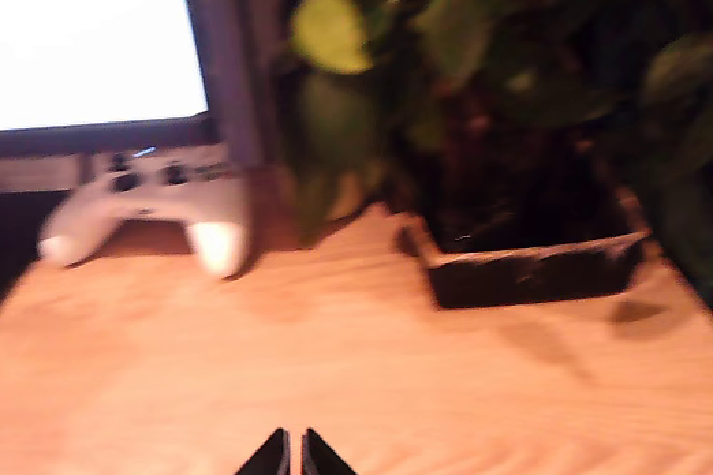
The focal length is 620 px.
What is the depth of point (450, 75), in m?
0.279
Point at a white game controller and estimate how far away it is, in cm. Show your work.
Position in the image: (153, 212)
Edge pixels: (66, 200), (252, 214)
Span in pixels = √((252 − 66)² + (214 − 200)²) = 187 px
Physical span ≈ 14.7 cm
Distance from the camera = focal length × physical span ÷ span in pixels = 620 × 14.7 ÷ 187 = 48.7 cm
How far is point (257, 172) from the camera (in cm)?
55.0
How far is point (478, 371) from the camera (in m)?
0.344
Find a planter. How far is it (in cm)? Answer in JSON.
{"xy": [534, 258], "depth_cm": 35.2}
